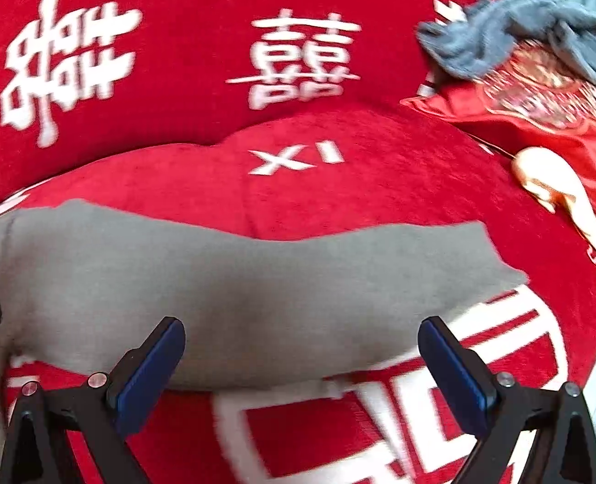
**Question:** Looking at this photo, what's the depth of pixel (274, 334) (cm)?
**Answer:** 16 centimeters, roughly.

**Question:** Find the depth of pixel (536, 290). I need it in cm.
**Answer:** Its depth is about 18 centimeters.

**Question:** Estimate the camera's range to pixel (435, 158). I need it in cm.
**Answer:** It's roughly 30 centimeters from the lens.

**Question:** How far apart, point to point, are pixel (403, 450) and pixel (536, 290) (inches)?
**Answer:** Close to 7 inches.

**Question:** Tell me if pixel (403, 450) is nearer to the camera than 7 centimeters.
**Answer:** no

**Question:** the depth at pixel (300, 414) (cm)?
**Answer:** 13 centimeters, roughly.

